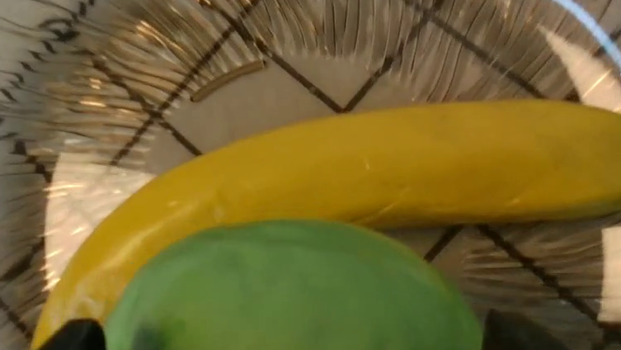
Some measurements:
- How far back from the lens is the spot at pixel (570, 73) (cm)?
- Roughly 21.4 centimetres.
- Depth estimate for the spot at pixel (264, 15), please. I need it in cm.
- Roughly 24.3 centimetres.
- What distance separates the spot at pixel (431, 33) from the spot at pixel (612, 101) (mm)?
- Roughly 55 millimetres.
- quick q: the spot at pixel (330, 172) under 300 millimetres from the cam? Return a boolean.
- True
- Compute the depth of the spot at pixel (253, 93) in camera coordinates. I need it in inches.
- Roughly 9.4 inches.
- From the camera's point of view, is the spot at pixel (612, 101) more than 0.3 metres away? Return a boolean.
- False
